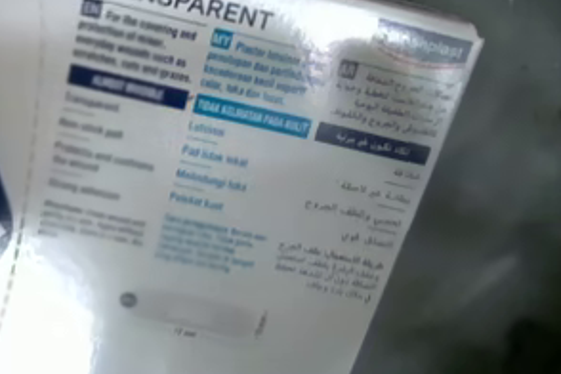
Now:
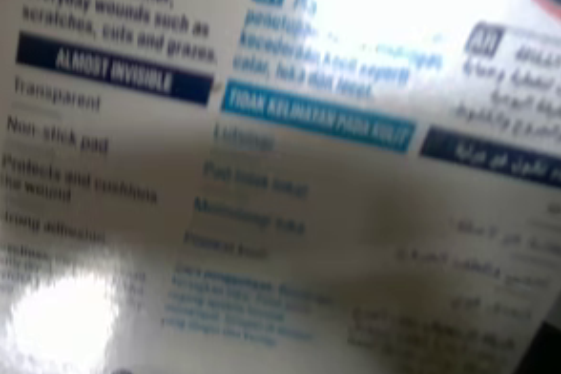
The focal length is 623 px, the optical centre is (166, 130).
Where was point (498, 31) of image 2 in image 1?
[355, 64]
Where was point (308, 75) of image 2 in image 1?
[245, 90]
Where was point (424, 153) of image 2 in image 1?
[317, 138]
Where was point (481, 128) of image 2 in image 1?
[350, 122]
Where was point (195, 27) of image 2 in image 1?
[177, 61]
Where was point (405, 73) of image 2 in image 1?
[303, 89]
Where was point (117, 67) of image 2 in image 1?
[129, 85]
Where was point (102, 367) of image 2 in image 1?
[113, 291]
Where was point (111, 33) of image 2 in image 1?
[126, 65]
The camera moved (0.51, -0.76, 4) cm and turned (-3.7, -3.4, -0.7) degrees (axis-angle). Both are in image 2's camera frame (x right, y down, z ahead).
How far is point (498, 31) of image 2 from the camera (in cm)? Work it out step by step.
Same point in image 1: (355, 64)
Lens distortion: small
Corrected for the turn = (355, 64) rotated by (3.7, 3.4, 0.7) degrees = (399, 24)
Disparity in x = 399 - 498 = -99 px
Pixels from centre = 399 - 166 = 233 px
Depth = (focal length × move right - pixels from centre × move ahead) / disparity = (623 × 0.51 - 233 × 4) / (-99) = (317.73 - 932) / (-99) = -614.27 / (-99) = 6.2 cm
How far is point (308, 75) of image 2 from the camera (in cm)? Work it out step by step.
Same point in image 1: (245, 90)
Lens distortion: small
Corrected for the turn = (245, 90) rotated by (3.7, 3.4, 0.7) degrees = (284, 50)
Disparity in y = 50 - 75 = -25 px
Pixels from centre = 50 - 130 = -80 px
Depth = (focal length × move down - pixels from centre × move ahead) / disparity = (623 × (-0.76) - (-80) × 4) / (-25) = (-473.48 - (-320)) / (-25) = -153.48 / (-25) = 6.1 cm
